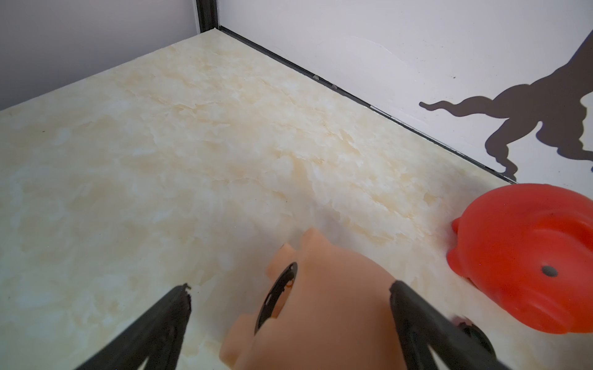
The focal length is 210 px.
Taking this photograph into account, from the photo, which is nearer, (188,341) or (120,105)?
(188,341)

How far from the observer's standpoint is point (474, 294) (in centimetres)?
21.4

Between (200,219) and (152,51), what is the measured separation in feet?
1.19

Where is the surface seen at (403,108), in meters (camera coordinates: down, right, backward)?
(-0.118, 0.209, -0.378)

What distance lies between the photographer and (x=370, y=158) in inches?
11.71

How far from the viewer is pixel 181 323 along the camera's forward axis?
0.09 meters

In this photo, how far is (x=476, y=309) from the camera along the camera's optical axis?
0.20 meters

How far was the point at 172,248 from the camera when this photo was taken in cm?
18.7

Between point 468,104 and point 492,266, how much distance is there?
0.871 feet

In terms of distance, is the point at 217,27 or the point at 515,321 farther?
the point at 217,27

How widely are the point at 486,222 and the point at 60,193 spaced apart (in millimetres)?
400

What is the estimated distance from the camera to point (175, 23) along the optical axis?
0.41 metres

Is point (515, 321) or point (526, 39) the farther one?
point (526, 39)

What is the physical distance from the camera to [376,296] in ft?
0.32

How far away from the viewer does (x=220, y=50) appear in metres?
0.38

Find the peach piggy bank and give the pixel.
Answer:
[333,307]

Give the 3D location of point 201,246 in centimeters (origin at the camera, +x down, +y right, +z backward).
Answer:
(5.9, -8.1, -19.3)

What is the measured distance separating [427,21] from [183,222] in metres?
0.41
